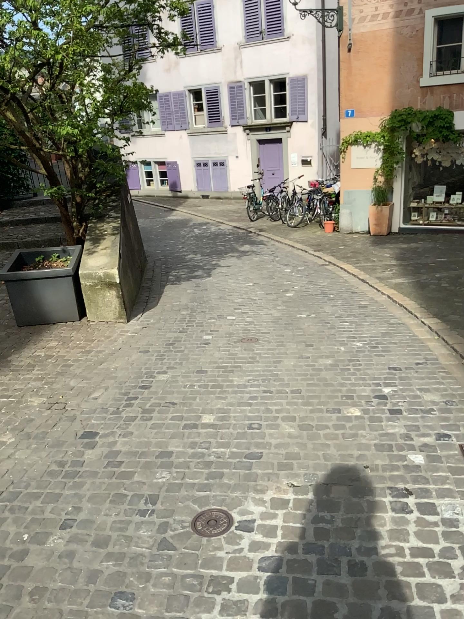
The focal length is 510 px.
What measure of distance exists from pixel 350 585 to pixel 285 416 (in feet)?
4.53

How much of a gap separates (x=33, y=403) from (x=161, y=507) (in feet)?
5.37

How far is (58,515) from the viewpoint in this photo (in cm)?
240

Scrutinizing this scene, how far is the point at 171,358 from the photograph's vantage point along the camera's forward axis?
4363 millimetres

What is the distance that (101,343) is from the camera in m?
4.80

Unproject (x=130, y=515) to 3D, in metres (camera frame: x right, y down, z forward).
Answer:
(-0.46, 0.98, 2.37)

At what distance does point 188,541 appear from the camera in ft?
7.13

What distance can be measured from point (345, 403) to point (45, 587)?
6.62ft

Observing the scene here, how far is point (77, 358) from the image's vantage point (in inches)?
176

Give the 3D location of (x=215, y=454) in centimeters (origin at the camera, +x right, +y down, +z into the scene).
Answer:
(-9, 84, 283)

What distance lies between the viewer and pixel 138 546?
7.13 feet

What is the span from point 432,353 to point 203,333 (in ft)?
6.77

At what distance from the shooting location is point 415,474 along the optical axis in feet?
8.21

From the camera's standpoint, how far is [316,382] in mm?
3691

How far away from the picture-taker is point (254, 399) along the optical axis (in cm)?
349

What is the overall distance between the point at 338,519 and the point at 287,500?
0.26 metres

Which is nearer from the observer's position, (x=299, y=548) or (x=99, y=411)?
(x=299, y=548)

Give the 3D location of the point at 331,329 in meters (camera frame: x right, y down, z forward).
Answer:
(0.95, 0.25, 4.87)

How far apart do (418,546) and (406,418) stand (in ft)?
3.64
